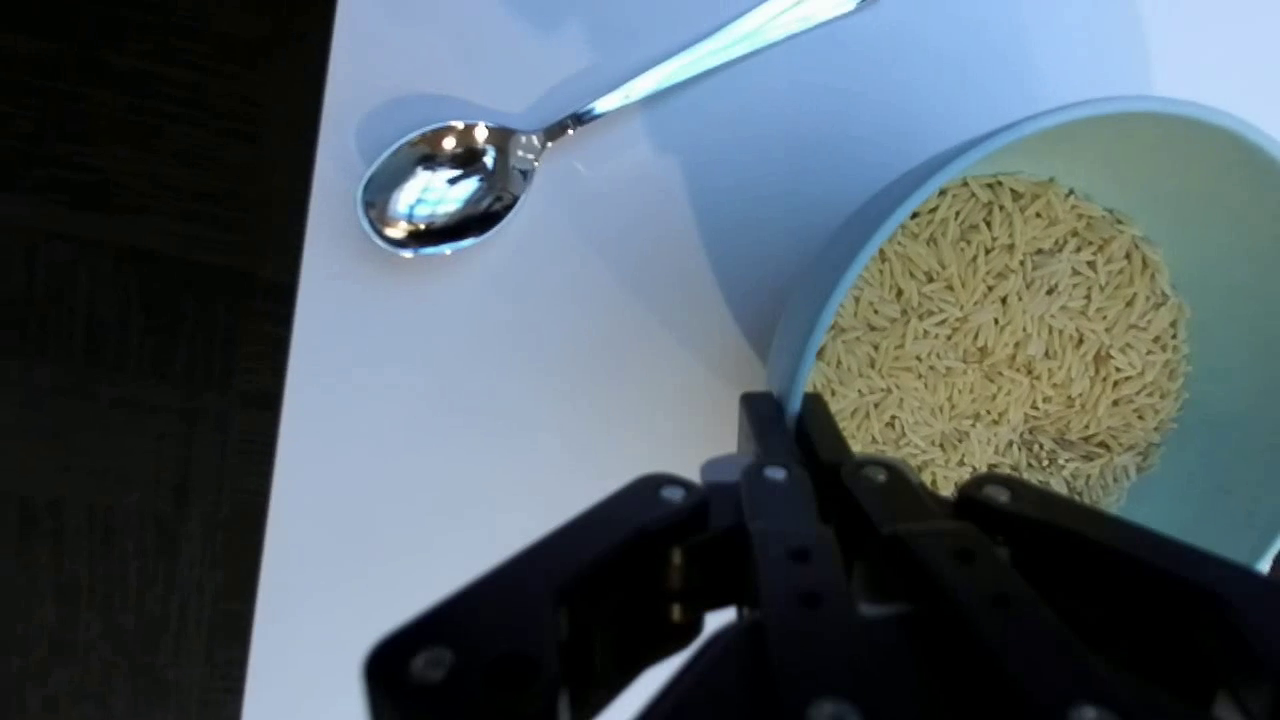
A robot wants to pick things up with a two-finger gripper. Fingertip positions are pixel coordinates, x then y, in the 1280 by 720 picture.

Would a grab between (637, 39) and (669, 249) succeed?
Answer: No

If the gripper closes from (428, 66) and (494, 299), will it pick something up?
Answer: Yes

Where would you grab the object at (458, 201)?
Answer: [[419, 61], [515, 294]]

